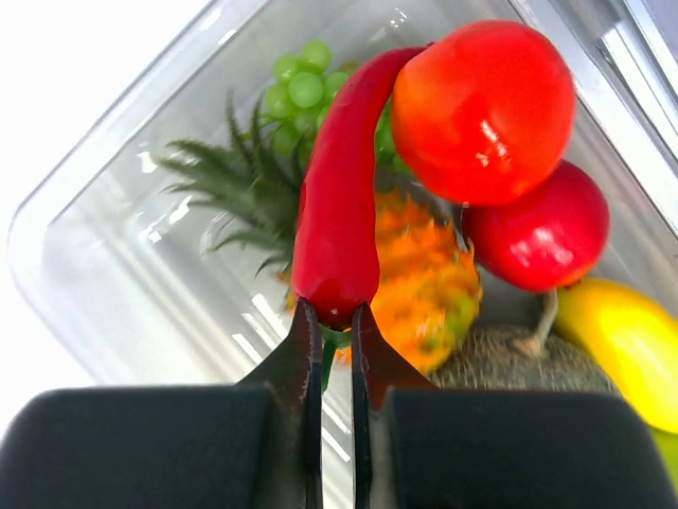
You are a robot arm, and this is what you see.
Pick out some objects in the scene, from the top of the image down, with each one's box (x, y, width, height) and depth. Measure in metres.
clear plastic bin: [10, 0, 668, 508]; 0.316 m
red tomato: [391, 20, 184, 185]; 0.145 m
green grape bunch: [263, 39, 148, 134]; 0.228 m
green fruit: [300, 39, 32, 35]; 0.234 m
green fruit: [273, 54, 28, 29]; 0.237 m
green fruit: [288, 71, 35, 37]; 0.228 m
green fruit: [323, 71, 27, 31]; 0.232 m
green fruit: [264, 83, 33, 36]; 0.236 m
orange pineapple: [159, 103, 323, 270]; 0.196 m
green fruit: [293, 110, 25, 28]; 0.238 m
green fruit: [273, 124, 26, 33]; 0.246 m
green fruit: [299, 141, 15, 23]; 0.242 m
green fruit: [393, 154, 19, 20]; 0.247 m
red tomato: [462, 160, 148, 132]; 0.213 m
yellow banana: [554, 278, 124, 156]; 0.234 m

